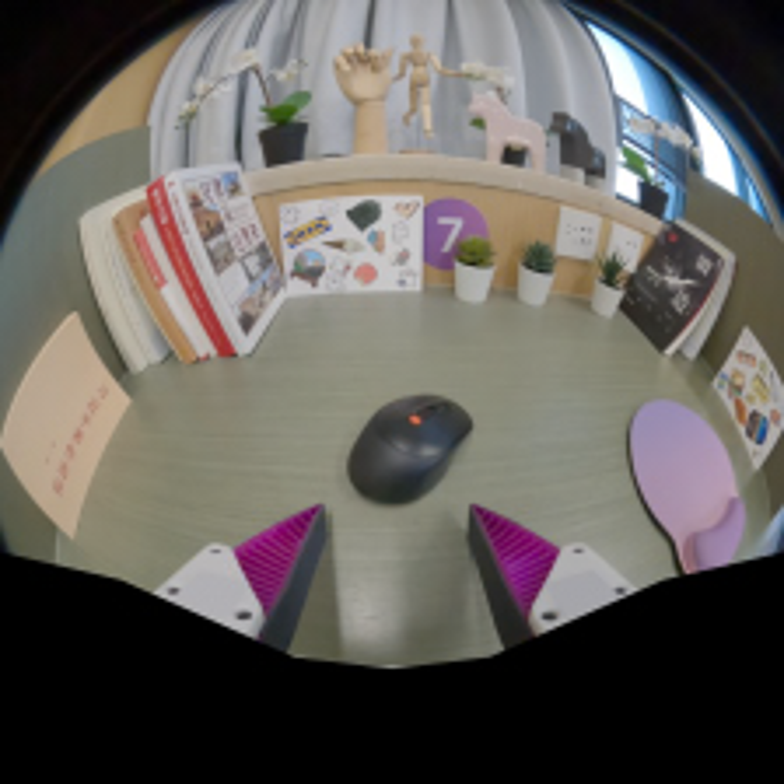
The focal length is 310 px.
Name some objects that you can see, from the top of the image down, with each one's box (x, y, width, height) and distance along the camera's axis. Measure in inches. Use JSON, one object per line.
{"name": "book", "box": [147, 161, 140, 196], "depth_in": 10.1}
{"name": "white sticker sheet", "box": [280, 196, 144, 102], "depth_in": 16.1}
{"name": "purple round sign", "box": [424, 200, 66, 70], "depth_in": 15.8}
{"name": "book", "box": [140, 214, 77, 146], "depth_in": 10.5}
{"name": "small potted succulent", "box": [455, 238, 39, 66], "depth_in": 15.4}
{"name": "small potted succulent", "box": [518, 242, 38, 62], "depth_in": 15.8}
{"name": "small potted succulent", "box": [592, 252, 38, 66], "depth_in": 15.4}
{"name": "black computer mouse", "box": [346, 396, 126, 108], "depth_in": 7.9}

